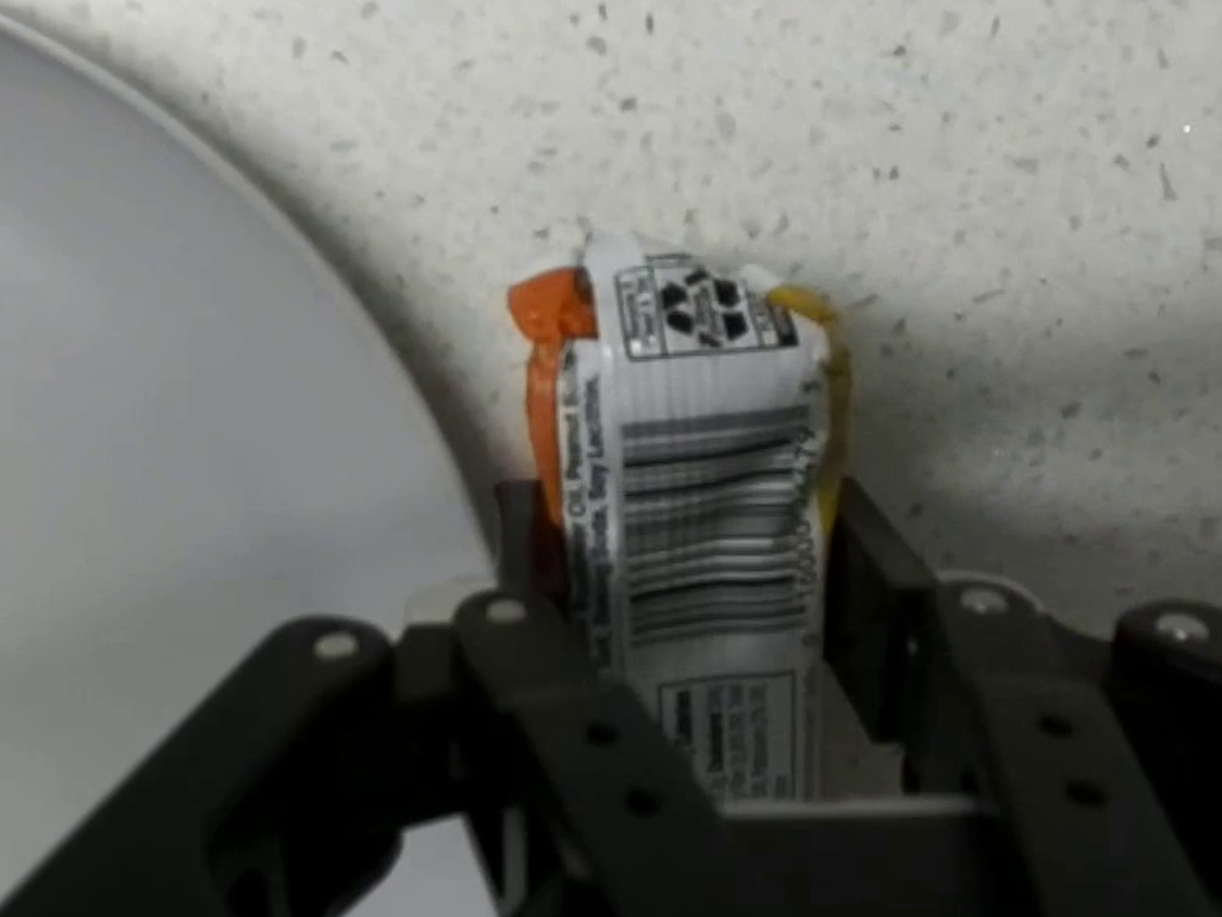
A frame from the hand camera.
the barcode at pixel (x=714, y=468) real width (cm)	2.4
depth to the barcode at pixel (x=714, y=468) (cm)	14.7
